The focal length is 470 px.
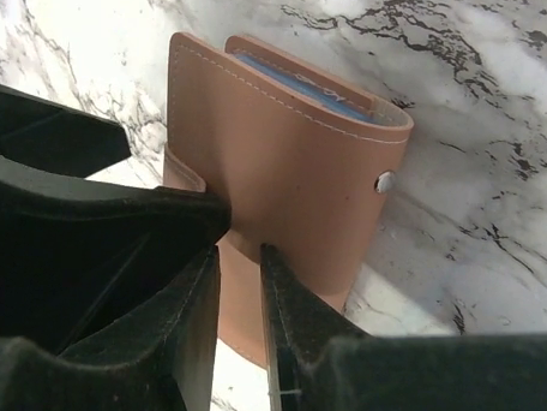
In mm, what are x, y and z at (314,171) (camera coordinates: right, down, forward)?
(11, -9, 125)

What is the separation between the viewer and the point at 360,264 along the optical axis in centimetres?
14.7

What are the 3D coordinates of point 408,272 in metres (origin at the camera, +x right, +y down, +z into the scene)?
(0.041, 0.020, 0.144)

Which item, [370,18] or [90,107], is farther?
[90,107]

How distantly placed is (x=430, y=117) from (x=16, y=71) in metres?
0.29

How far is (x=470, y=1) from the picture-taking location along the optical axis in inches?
4.22

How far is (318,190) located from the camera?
127 mm

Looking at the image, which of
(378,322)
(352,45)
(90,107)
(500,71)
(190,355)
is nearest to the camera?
(190,355)

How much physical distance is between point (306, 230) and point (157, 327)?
2.41 inches

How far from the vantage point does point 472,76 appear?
11.3 cm

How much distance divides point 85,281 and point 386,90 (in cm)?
9.2

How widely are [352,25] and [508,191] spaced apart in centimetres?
6.0

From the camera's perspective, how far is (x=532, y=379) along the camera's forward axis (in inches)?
1.27

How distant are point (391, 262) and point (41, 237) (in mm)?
99

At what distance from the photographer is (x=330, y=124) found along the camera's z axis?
0.384 feet

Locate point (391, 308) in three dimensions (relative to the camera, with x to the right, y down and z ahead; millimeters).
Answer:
(38, 33, 153)

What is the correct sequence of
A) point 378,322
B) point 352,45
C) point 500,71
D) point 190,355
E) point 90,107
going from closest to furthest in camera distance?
1. point 190,355
2. point 500,71
3. point 352,45
4. point 378,322
5. point 90,107

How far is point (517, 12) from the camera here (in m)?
0.10

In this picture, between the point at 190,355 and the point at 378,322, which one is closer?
the point at 190,355

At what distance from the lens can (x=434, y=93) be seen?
12.0 centimetres

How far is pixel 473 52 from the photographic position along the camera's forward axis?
11.1 centimetres

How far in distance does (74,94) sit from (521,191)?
0.23m

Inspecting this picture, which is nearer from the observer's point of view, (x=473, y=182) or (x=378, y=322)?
(x=473, y=182)
